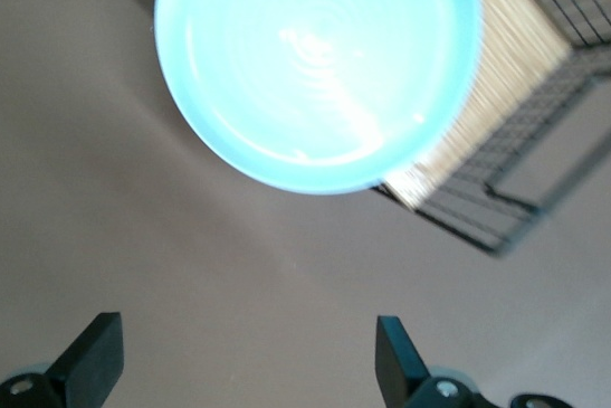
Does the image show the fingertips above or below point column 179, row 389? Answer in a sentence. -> The fingertips appear above point column 179, row 389 in the image.
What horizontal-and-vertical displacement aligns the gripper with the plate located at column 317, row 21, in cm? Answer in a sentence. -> To point right at the plate, I need to shift 3.3 centimetres right and 13.7 centimetres up.
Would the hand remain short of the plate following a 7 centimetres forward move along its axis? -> yes
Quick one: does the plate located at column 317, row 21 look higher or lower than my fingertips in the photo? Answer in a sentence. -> In the photo, the plate located at column 317, row 21 appears higher than the fingertips.
